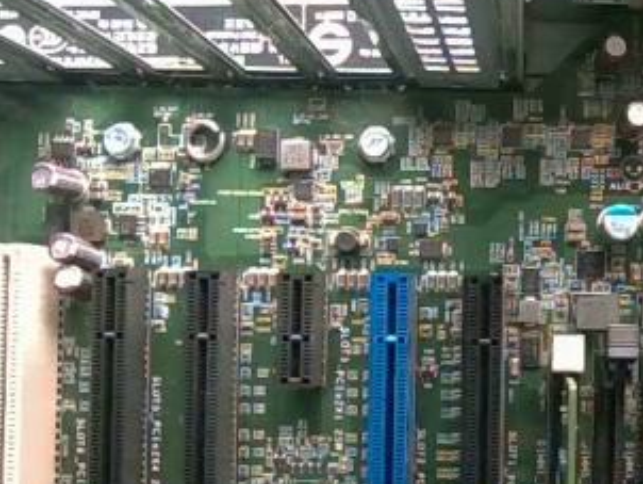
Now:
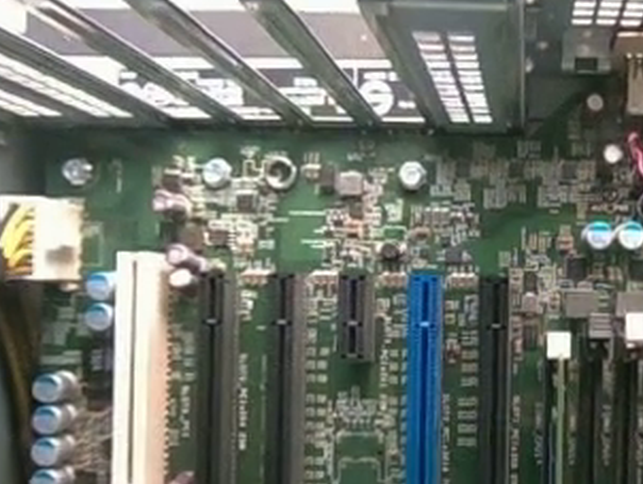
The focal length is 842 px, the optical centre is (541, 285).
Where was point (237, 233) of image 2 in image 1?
[149, 219]
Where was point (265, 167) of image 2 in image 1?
[185, 133]
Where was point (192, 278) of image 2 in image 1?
[85, 277]
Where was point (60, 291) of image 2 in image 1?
out of view
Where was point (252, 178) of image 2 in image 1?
[168, 147]
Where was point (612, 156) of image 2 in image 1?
[637, 117]
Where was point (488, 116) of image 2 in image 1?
[474, 60]
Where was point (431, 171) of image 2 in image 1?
[401, 139]
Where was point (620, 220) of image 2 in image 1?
out of view
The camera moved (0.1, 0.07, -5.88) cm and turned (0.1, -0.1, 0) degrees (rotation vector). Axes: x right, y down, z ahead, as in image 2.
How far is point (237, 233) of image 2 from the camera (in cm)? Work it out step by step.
Same point in image 1: (149, 219)
Lens distortion: small
With the camera's turn undone = (149, 219) rotated by (-0.1, 0.1, 0) degrees = (151, 221)
Disparity in x = 151 - 237 = -86 px
Pixels from centre = 151 - 541 = -390 px
Depth = (focal length × move right - pixels from centre × move ahead) / disparity = (842 × 0.1 - (-390) × (-5.88)) / (-86) = (84.2 - 2293.2) / (-86) = -2209 / (-86) = 25.7 cm
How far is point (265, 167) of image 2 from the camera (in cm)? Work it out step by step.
Same point in image 1: (185, 133)
Lens distortion: small
With the camera's turn undone = (185, 133) rotated by (-0.1, 0.1, 0) degrees = (187, 135)
Disparity in x = 187 - 265 = -78 px
Pixels from centre = 187 - 541 = -354 px
Depth = (focal length × move right - pixels from centre × move ahead) / disparity = (842 × 0.1 - (-354) × (-5.88)) / (-78) = (84.2 - 2081.52) / (-78) = -1997.32 / (-78) = 25.6 cm
